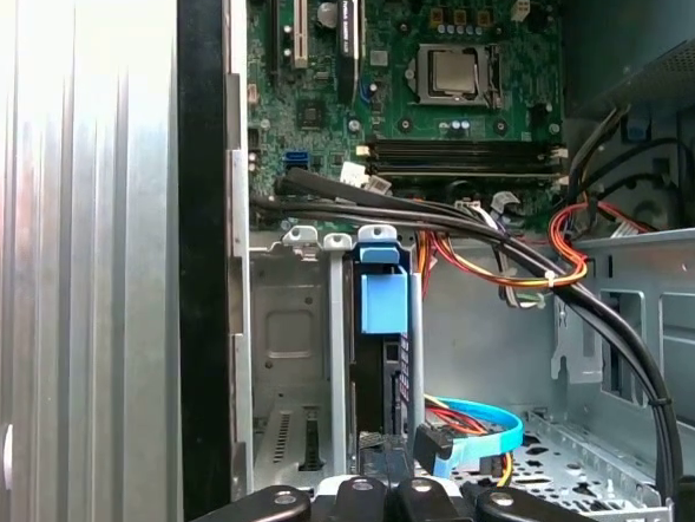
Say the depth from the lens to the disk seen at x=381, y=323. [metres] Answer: Approx. 0.206 m
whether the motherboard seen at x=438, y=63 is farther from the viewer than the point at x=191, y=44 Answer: Yes
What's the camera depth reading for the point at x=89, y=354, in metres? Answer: Approx. 0.348 m
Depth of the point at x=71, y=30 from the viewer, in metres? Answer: Approx. 0.358 m
